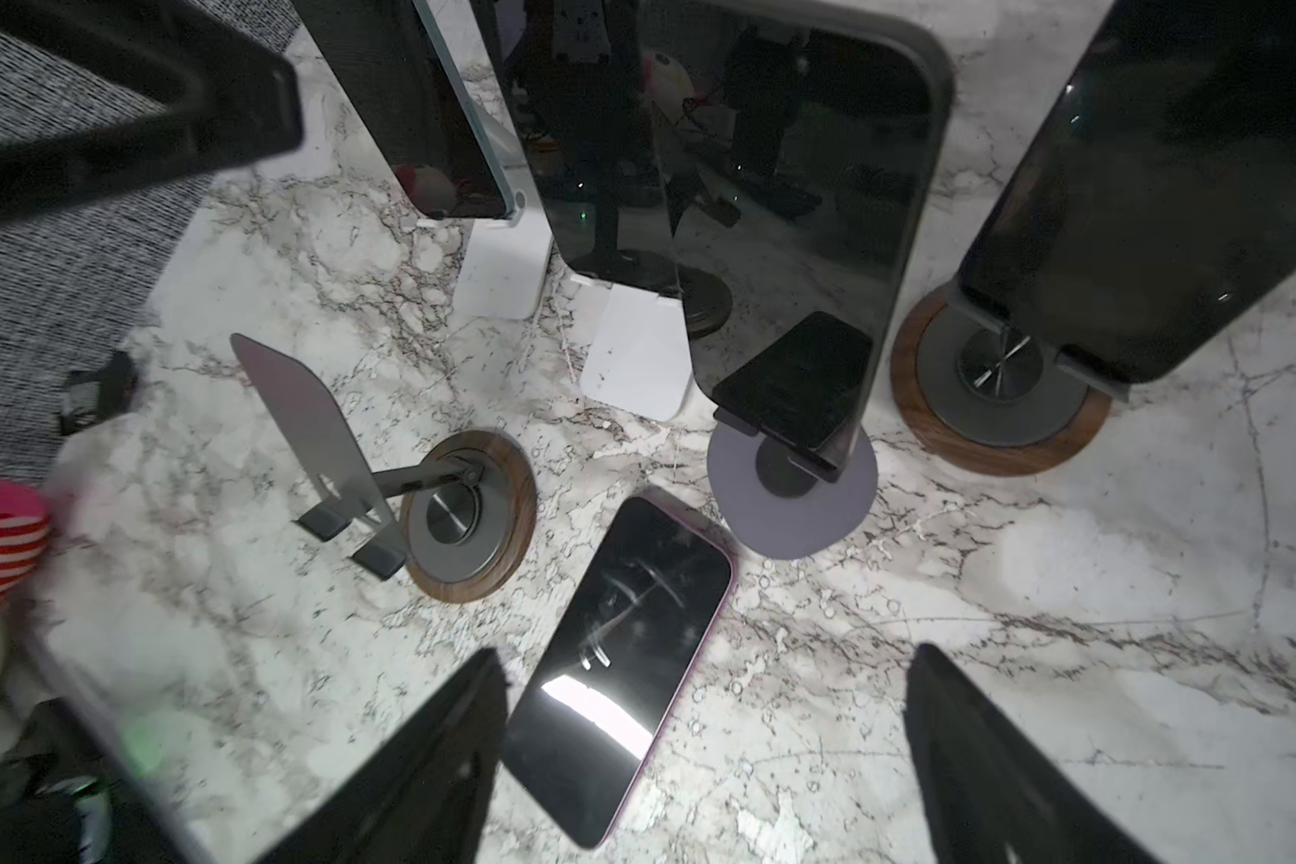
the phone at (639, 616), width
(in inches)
approximately 2.9 inches
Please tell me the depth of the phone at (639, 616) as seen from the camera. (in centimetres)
approximately 26.4 centimetres
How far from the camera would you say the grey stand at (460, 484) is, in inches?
approximately 12.1 inches
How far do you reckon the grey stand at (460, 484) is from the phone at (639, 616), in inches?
approximately 5.2 inches
